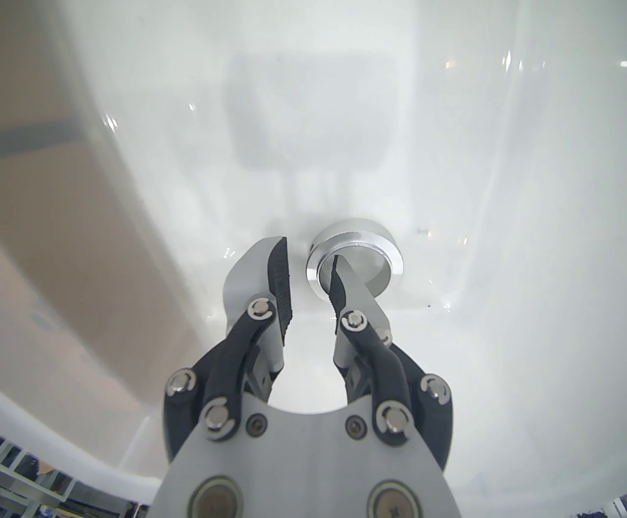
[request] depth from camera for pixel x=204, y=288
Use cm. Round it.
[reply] 15 centimetres.
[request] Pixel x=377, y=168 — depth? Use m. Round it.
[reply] 0.10 metres.
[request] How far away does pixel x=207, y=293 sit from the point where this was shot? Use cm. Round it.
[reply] 15 centimetres.
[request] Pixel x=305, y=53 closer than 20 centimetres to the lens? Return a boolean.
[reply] True
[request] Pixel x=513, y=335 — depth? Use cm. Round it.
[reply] 11 centimetres.
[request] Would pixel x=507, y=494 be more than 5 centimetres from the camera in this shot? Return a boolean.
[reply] True
